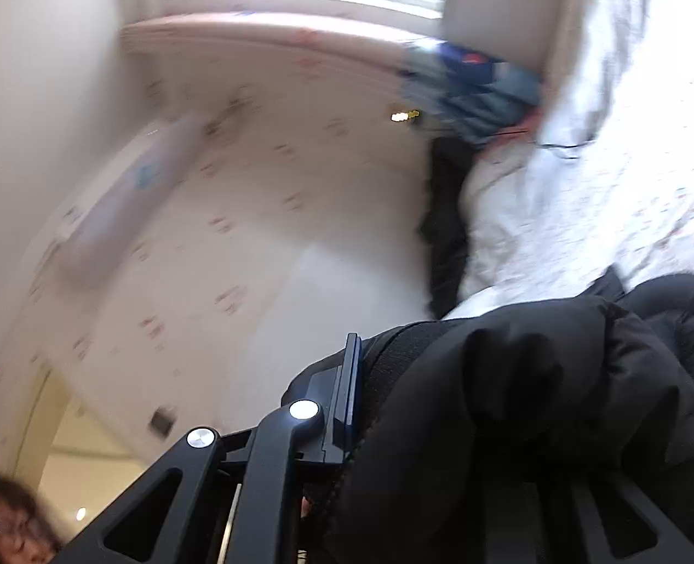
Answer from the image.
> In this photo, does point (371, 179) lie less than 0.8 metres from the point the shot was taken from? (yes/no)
no
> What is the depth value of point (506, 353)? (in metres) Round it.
0.07 metres
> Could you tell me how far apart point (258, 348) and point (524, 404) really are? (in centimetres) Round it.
131 centimetres
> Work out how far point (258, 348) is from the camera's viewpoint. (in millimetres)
1296 millimetres
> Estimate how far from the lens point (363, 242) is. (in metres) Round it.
1.54 metres
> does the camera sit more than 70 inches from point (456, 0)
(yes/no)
no
